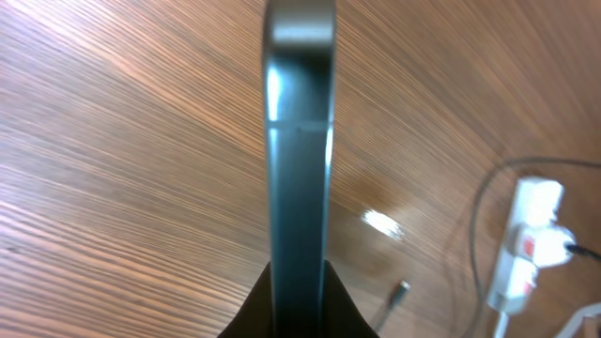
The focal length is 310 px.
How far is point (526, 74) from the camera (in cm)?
37.1
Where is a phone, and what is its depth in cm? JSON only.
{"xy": [300, 141], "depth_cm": 5.1}
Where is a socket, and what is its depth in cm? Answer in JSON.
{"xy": [526, 249], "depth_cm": 39.8}
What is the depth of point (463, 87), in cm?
34.2
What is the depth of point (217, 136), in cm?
26.3
